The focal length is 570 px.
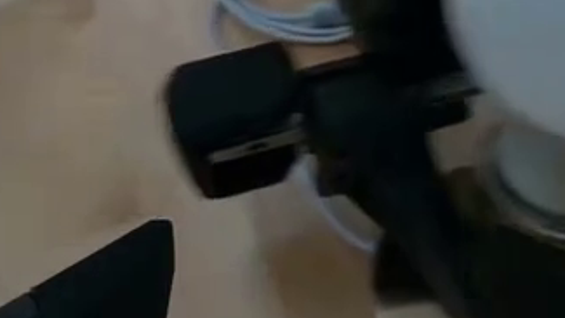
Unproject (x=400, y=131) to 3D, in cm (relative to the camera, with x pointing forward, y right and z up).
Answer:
(16.4, 3.4, 0.8)

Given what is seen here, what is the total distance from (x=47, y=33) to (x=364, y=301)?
26.3 cm

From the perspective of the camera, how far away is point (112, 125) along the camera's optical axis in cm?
28.8

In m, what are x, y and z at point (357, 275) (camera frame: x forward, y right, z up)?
(0.214, 0.028, -0.043)

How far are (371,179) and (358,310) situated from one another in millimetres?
61

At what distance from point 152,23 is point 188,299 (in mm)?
183

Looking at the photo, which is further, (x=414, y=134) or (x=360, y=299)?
(x=360, y=299)

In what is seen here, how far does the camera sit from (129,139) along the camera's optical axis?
0.917 ft

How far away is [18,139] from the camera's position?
0.295 meters

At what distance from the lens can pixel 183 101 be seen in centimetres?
16.2

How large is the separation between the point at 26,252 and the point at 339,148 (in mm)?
162

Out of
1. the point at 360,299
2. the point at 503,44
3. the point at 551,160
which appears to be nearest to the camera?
the point at 503,44

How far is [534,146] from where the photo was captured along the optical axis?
0.119 meters

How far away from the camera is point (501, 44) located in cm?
9.2

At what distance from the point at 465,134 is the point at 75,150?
0.186 meters

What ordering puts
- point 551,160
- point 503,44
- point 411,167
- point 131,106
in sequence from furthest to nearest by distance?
1. point 131,106
2. point 411,167
3. point 551,160
4. point 503,44

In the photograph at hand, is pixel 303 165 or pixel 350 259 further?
pixel 303 165

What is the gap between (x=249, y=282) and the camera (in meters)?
0.220

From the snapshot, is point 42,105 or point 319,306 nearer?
point 319,306

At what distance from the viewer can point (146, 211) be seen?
250 mm

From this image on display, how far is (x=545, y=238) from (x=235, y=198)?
0.140 metres

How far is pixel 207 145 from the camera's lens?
0.525 ft

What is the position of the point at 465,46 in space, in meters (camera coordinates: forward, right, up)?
(0.097, 0.031, 0.019)
